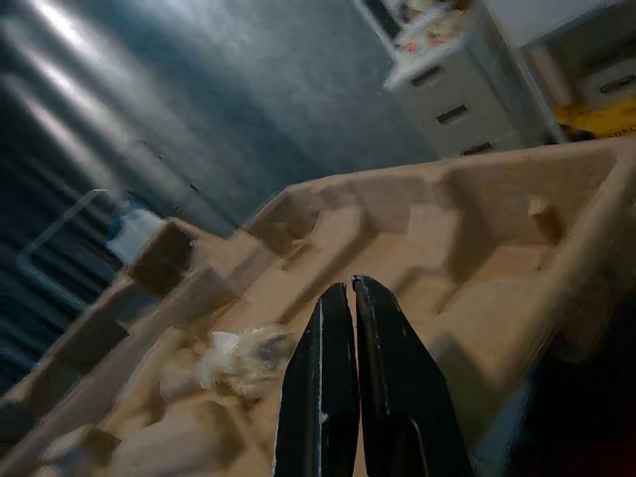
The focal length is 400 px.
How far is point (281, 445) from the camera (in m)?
0.067
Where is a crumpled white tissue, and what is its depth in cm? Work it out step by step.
Pixel: (238, 360)
Edge pixels: (237, 395), (252, 330)
Size in pixels = √((252 − 237)² + (395 − 330)²) = 67 px
True size ≈ 3.3 cm
Distance from the camera = focal length × true size / size in pixels = 400 × 3.3 / 67 = 19.7 cm
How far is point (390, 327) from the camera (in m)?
0.081
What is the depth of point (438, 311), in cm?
17.2
